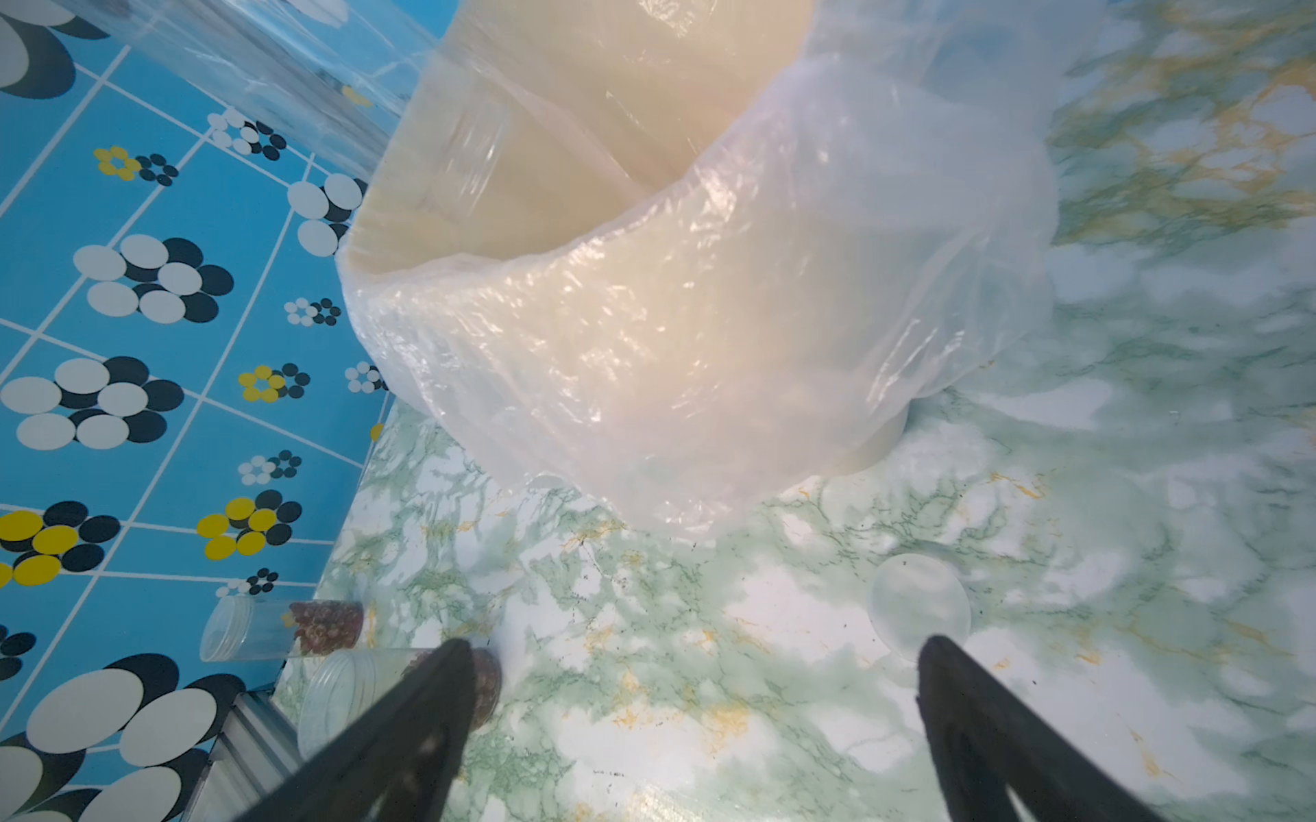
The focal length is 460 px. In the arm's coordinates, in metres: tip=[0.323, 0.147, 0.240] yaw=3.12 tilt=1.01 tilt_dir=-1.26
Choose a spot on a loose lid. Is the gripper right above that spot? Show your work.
Loose lid: at (919, 603)
Spot straight below the gripper: (860, 659)
Offset right in the picture ≈ 0.038 m
Offset up in the picture ≈ 0.028 m
Picture right, in the arm's axes = (cos(yaw), sin(yaw)) = (cos(3.12), sin(3.12)) = (-1.000, 0.022)
Picture up, in the arm's axes = (-sin(yaw), cos(yaw)) = (-0.022, -1.000)
Move = offset right × picture right + offset up × picture up = 0.038 × (-1.000, 0.022) + 0.028 × (-0.022, -1.000) = (-0.039, -0.027) m
Goal = tip + move = (0.323, 0.147) + (-0.039, -0.027) = (0.284, 0.120) m
Distance to move = √((-0.039)² + (-0.027)²) = 0.047 m
Lined up (within 0.02 m)? 0.047 ≥ 0.02, so no
